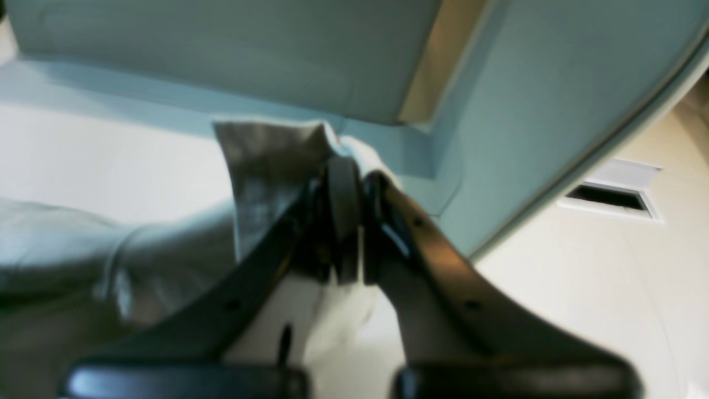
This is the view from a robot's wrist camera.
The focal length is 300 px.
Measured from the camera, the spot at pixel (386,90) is 56.6 centimeters away.
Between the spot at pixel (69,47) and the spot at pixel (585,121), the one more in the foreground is the spot at pixel (585,121).
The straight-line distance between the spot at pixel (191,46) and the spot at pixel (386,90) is 35.2 centimeters.
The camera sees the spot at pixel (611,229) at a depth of 57.8 centimeters.
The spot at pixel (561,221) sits 56.4 centimeters from the camera.
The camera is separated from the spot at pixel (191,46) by 52.7 centimeters.
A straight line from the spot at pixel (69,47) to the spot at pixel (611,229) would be 106.6 centimeters long.
